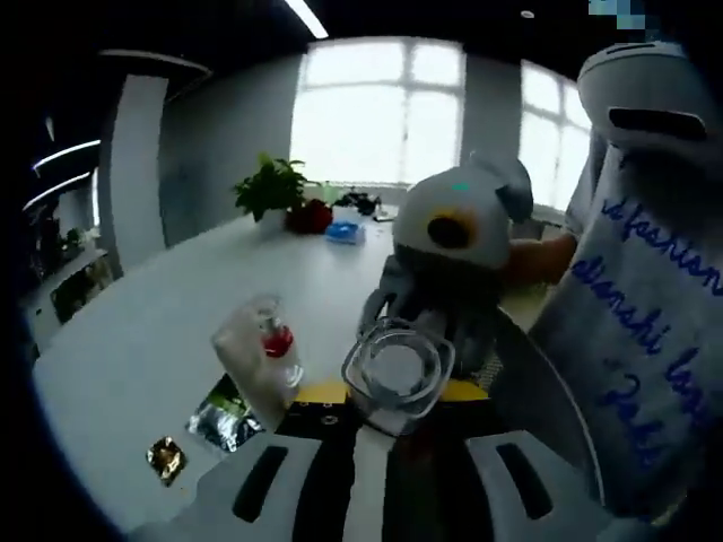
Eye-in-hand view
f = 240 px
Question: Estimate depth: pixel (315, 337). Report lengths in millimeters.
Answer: approx. 408 mm

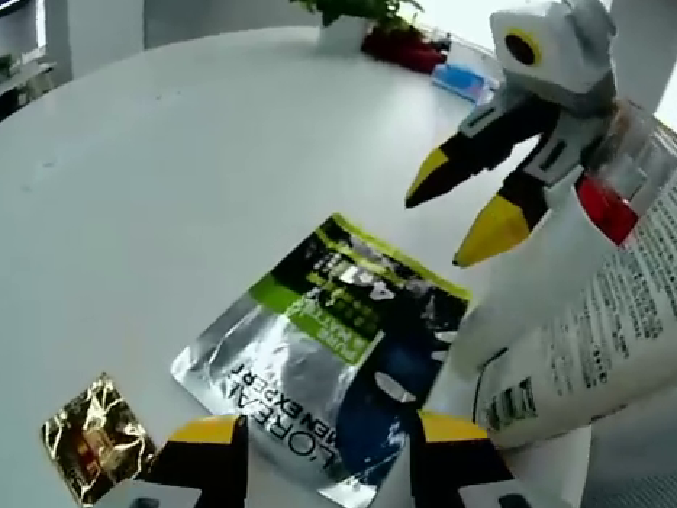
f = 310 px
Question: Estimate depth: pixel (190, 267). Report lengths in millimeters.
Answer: approx. 176 mm

